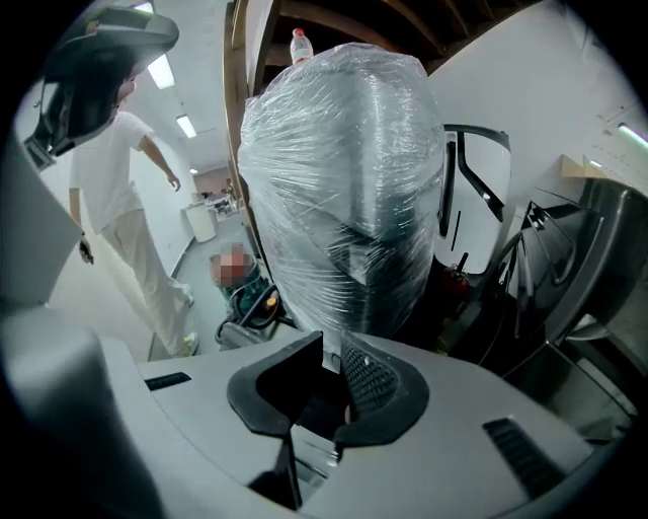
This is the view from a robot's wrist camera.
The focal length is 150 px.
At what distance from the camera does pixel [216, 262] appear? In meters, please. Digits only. 0.793
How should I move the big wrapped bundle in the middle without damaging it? Support it from underneath with a steady hold, and avoid snagging or tearing the clear plastic wrap.
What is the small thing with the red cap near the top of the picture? It's a clear plastic bottle.
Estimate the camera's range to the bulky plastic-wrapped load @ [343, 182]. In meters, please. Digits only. 0.245
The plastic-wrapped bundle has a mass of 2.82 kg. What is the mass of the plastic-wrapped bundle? 2.82 kg
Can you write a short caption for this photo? A gripper's view of a cluttered indoor space, with a big bundle in clear wrap and a person in white standing to the left.
